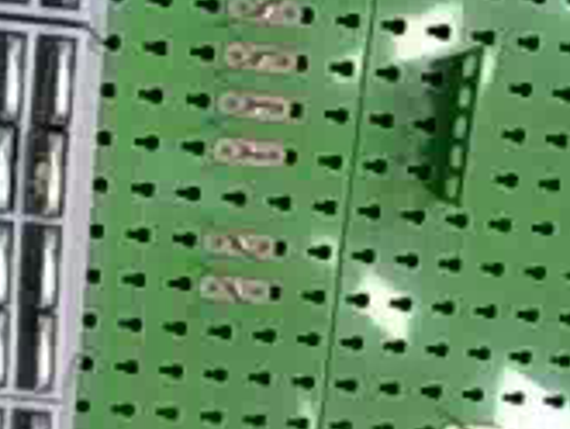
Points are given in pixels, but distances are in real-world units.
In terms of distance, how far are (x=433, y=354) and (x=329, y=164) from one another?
0.810 feet

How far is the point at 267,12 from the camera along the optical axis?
2.603 ft

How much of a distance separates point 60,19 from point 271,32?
0.812ft

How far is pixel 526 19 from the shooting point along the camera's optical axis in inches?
32.80

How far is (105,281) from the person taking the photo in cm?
80.1

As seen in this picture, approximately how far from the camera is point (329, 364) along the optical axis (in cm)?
84.6

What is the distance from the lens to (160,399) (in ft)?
2.702

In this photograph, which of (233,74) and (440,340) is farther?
(440,340)

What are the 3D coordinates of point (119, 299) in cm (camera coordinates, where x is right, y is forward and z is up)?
(-18.3, 80.5, -9.3)

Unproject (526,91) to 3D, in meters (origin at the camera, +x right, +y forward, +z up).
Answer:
(0.263, 0.852, 0.134)

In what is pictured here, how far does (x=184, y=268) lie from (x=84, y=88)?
0.236 metres

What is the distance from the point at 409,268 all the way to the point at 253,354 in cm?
19.8

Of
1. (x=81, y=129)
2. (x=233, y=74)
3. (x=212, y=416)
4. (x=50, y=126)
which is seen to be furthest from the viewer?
(x=212, y=416)

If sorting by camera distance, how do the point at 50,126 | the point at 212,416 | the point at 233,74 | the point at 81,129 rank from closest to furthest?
1. the point at 50,126
2. the point at 81,129
3. the point at 233,74
4. the point at 212,416

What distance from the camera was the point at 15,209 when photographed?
0.625m

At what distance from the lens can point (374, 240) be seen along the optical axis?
838mm

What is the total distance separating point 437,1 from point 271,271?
0.338m

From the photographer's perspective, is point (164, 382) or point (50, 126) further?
point (164, 382)

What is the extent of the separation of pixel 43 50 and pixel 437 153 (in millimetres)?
428

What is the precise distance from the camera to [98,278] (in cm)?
80.1

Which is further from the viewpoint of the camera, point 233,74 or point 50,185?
point 233,74

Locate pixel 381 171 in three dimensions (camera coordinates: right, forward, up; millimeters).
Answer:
(104, 837, 47)

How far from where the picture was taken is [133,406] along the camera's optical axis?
0.821m
